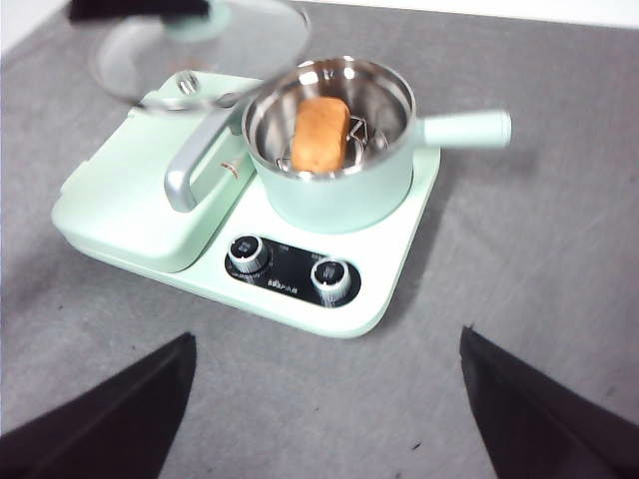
From where the picture was taken, the potato located at (319, 135) is about 15.5 in away.
The distance from the camera to the steamer located at (329, 195) is 15.0 in.
Looking through the camera, the surface at (208, 312) is about 18.3 in away.
Of the surface at (330, 292) and the surface at (557, 426), the more remote from the camera is the surface at (330, 292).
